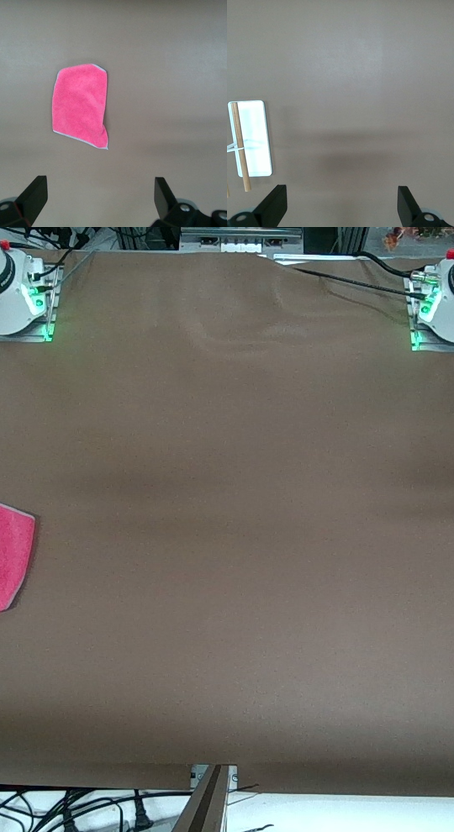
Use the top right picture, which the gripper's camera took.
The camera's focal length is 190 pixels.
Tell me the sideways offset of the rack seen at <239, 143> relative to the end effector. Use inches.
About 11 in to the left, I think.
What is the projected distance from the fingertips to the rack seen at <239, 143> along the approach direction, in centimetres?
31 cm from the fingertips.
